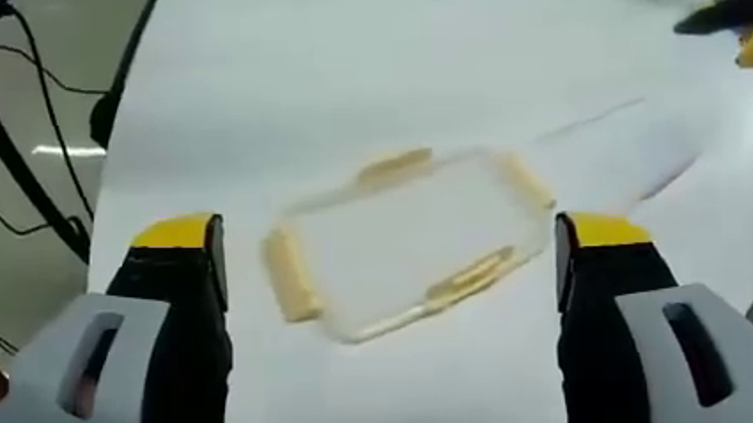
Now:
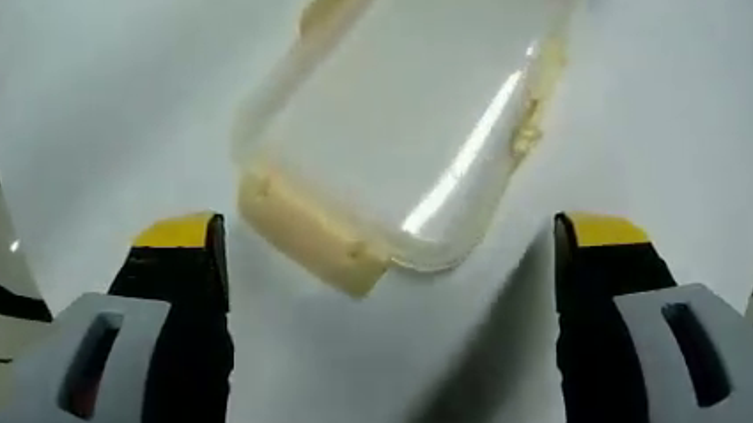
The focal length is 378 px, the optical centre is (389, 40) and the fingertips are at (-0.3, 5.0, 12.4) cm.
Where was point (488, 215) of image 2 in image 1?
[393, 327]
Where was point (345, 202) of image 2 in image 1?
[319, 273]
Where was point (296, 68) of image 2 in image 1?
[341, 194]
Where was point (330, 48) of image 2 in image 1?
[367, 195]
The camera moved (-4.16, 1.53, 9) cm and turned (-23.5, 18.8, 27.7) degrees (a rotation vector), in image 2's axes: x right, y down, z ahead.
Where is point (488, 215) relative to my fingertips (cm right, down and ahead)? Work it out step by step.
Match in image 1: (393, 327)
Lens distortion: too large to triangulate
Estimated depth: about 12.9 cm
Right of the camera: about 3.8 cm
Down from the camera: about 6.7 cm
Offset = (right, down, depth) - fingertips = (3.8, 6.7, 12.9) - (-0.3, 5.0, 12.4) = (4.1, 1.7, 0.5) cm
Between the fingers? maybe
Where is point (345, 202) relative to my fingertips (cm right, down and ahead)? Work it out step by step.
Match in image 1: (319, 273)
Lens distortion: too large to triangulate
Estimated depth: about 13.5 cm
Right of the camera: about -1.7 cm
Down from the camera: about 6.3 cm
Offset = (right, down, depth) - fingertips = (-1.7, 6.3, 13.5) - (-0.3, 5.0, 12.4) = (-1.4, 1.3, 1.1) cm
Between the fingers? maybe
